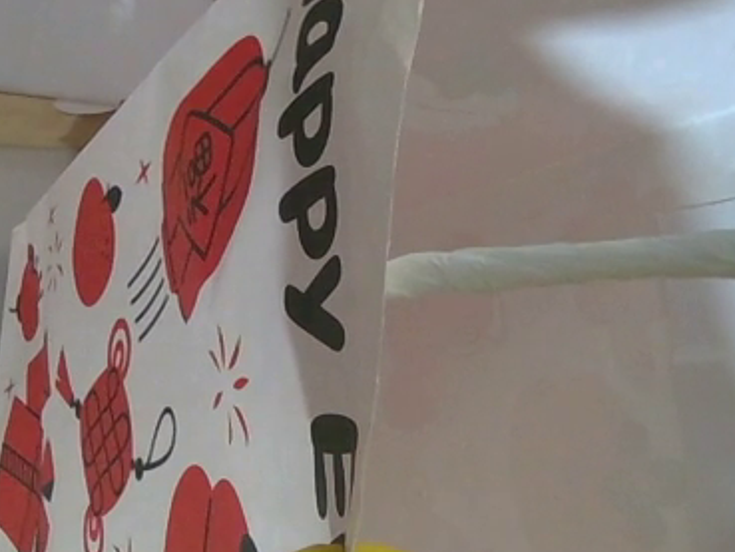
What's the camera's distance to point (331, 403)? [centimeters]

9.7 centimeters

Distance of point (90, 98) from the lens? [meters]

0.338 meters

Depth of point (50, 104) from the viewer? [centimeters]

31.5 centimeters

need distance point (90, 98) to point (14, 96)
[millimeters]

43 millimeters

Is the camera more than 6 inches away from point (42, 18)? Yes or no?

yes

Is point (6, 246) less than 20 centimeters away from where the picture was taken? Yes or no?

no

